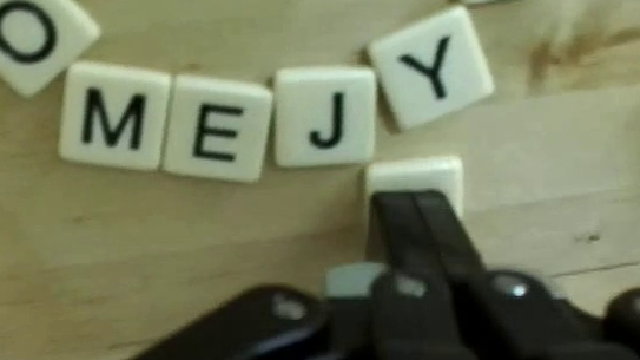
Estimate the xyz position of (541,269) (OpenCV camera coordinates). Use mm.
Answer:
(47, 19, 188)

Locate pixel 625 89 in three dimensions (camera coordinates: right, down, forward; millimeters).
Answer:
(58, -18, 171)

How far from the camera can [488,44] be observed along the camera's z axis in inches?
6.44

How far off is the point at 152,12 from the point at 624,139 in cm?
9.6

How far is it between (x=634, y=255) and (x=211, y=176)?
92 mm

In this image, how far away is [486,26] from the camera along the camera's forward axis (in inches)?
6.37

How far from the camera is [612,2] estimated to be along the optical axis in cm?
16.3

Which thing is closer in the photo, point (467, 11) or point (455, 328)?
point (455, 328)

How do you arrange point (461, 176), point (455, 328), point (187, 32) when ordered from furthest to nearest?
point (461, 176) > point (187, 32) > point (455, 328)

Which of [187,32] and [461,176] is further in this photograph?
[461,176]

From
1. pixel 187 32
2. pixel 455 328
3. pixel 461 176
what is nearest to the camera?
pixel 455 328

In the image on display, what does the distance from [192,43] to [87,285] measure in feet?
0.18

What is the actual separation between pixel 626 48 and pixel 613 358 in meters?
0.08

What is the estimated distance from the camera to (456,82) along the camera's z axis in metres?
0.16

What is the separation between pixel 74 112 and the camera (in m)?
0.15

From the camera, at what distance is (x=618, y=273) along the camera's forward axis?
191 millimetres

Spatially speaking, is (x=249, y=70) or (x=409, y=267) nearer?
(x=409, y=267)

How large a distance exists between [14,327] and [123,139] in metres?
0.05

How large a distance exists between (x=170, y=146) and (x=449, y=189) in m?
0.06

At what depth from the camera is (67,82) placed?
0.496 ft

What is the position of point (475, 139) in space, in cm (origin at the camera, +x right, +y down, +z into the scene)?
(3.0, -0.8, 17.2)

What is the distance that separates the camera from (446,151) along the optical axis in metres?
0.17

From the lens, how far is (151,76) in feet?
0.51
